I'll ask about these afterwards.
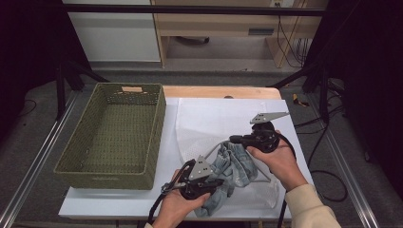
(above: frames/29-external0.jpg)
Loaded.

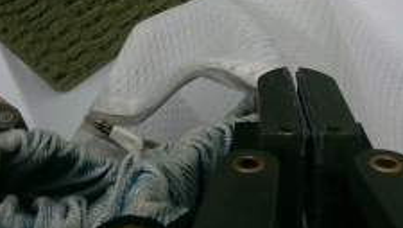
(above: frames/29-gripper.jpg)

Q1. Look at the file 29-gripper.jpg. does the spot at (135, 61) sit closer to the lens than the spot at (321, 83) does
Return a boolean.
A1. false

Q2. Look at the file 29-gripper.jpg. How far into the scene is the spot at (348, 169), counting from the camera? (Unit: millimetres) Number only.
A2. 77

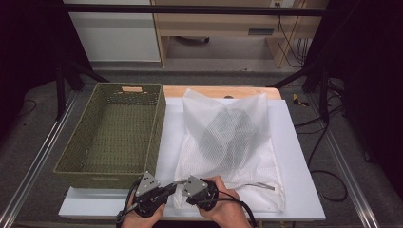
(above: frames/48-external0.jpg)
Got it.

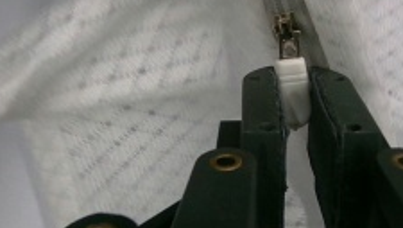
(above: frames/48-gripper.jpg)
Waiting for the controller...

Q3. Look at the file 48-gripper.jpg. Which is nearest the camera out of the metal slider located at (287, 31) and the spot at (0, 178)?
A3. metal slider located at (287, 31)

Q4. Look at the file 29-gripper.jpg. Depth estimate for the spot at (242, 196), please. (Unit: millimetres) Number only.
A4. 64

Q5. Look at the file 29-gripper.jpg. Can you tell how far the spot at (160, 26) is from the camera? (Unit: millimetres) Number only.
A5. 200

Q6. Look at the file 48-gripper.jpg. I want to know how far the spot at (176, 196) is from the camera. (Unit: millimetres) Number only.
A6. 134

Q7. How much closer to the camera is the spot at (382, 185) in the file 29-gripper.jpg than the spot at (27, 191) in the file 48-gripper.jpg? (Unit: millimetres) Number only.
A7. 66

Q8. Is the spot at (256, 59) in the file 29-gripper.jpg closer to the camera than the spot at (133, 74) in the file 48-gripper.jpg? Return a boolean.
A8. false

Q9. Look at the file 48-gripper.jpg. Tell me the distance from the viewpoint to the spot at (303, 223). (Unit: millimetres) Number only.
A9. 123

